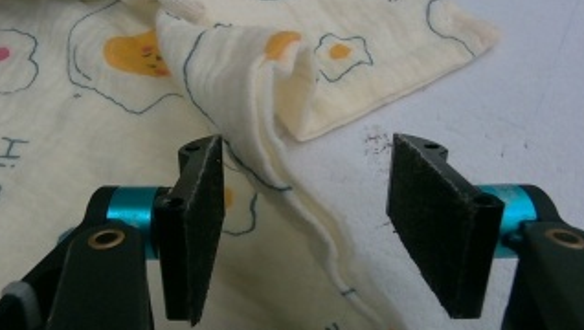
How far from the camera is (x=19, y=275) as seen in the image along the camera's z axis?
108 mm

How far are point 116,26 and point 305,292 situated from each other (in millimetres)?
146

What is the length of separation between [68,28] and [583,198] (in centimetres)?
21.8

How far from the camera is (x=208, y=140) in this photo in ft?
0.318

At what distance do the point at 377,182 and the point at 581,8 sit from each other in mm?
145

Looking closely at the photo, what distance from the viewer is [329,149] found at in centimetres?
14.8

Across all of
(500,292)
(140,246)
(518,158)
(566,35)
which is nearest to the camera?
(140,246)

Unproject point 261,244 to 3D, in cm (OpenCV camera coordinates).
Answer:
(-0.9, 2.2, 11.2)

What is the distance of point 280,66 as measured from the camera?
0.122 m

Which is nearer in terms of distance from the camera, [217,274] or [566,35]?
[217,274]

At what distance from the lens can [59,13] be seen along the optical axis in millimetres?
184

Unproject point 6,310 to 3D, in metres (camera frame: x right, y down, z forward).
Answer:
(-0.040, 0.020, 0.053)

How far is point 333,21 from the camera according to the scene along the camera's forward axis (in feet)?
0.618

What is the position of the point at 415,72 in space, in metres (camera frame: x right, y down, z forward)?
(0.052, -0.039, 0.170)

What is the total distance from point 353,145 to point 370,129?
0.40 inches

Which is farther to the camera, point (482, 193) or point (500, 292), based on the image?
point (500, 292)

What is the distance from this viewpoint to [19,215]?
0.130 meters

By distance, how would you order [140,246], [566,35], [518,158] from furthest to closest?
[566,35] > [518,158] > [140,246]

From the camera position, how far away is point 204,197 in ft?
0.269

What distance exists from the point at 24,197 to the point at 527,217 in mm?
149

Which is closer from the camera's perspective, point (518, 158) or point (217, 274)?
point (217, 274)

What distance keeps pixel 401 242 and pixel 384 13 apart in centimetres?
11.6

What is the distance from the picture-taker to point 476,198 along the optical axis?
0.073 meters
